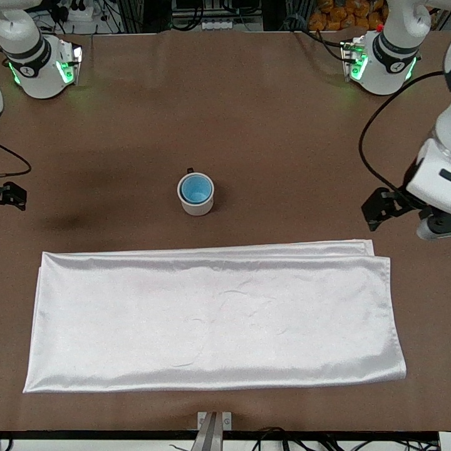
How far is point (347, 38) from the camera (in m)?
1.32
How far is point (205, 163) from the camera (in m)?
1.19
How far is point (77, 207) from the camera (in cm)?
115.6
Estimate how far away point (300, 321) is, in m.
1.03
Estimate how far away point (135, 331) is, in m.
1.03
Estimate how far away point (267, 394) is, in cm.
97.4
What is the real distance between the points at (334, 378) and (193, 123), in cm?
78.9
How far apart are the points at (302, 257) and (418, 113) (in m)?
0.58
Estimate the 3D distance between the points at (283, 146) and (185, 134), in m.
0.29
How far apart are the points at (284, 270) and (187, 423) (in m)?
0.43
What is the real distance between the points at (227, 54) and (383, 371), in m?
1.01
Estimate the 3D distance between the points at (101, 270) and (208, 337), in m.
0.33
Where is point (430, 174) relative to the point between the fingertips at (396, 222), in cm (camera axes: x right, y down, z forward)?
-5.2, -5.4, -20.2
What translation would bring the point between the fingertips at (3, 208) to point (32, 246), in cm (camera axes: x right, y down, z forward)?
-2.1, 9.4, 20.3
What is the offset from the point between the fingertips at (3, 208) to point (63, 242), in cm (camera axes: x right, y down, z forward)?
6.1, 8.4, 20.5
